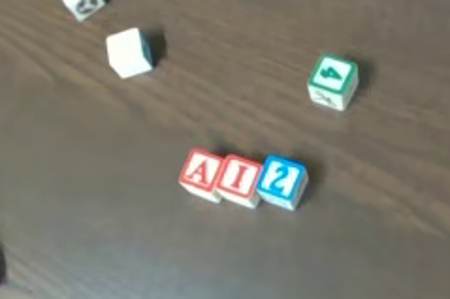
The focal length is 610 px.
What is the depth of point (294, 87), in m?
0.510
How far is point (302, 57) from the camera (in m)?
0.516
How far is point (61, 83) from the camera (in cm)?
58.5
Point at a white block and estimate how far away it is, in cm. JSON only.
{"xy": [130, 57], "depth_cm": 53.3}
